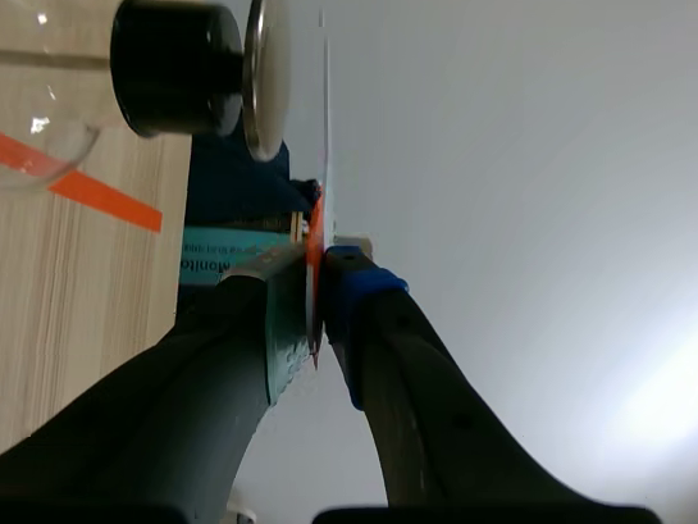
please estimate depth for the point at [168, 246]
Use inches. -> about 18.8 inches
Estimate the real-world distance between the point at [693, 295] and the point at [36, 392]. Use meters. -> about 1.354 meters
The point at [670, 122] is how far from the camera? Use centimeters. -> about 93.7 centimeters
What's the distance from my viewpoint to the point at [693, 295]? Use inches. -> about 46.6 inches
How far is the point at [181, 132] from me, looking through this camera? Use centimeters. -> about 14.3 centimeters
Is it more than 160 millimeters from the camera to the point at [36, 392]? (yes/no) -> yes
